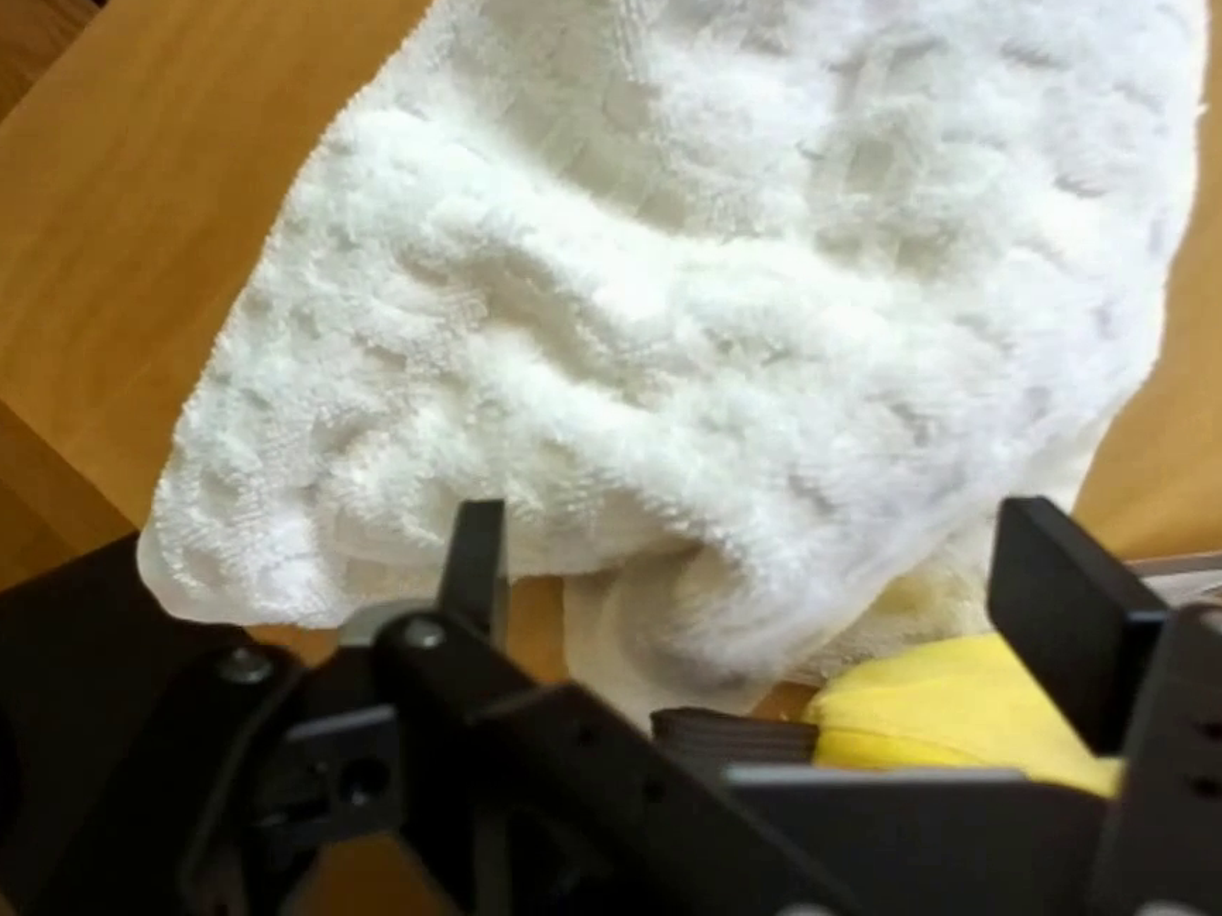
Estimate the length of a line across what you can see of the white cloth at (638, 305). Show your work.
True size ≈ 18.7 cm
Edge pixels: (234, 305), (1162, 305)
Size in the image = 1162 − 234 = 928 px
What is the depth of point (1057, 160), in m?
0.174
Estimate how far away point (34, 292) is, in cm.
26.7
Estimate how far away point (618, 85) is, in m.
0.199
